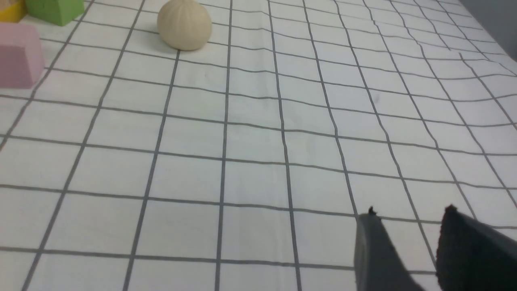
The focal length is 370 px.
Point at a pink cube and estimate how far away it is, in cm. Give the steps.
Pixel: (22, 64)
Edge pixels: (22, 24), (22, 88)
Size in the image = 88 - 24 = 64 px
Physical size ≈ 4.8 cm
Depth = focal length · physical size / size in the image = 370 · 4.8 / 64 = 27.8 cm
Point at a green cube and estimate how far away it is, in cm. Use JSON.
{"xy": [53, 14], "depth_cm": 34.0}
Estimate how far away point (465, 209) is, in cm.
28.5
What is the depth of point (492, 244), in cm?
9.2
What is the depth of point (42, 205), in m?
0.22
